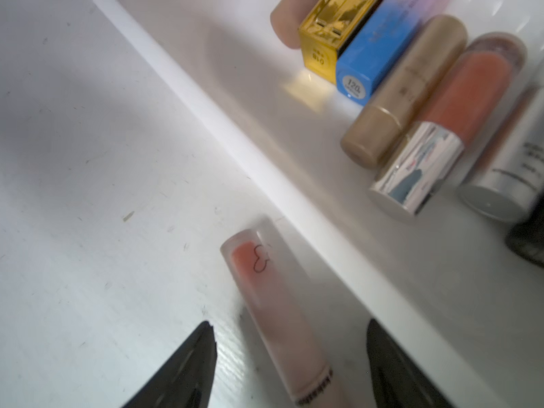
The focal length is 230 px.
Q: displacement to the lipstick @ (469, 94), fingertip origin, gripper axes
A: 6.9 centimeters right / 8.3 centimeters up / 3.5 centimeters forward
Q: What is the remaining forward travel for the fingers to reach the gold tube @ (369, 142)?
A: 3.5 centimeters
Q: What's the left-right separation from the fingertips to the gold tube @ (369, 142)?
A: 3.3 centimeters right
Q: Figure out if the end effector must move up or down in its own image frame to point at the gold tube @ (369, 142).
A: up
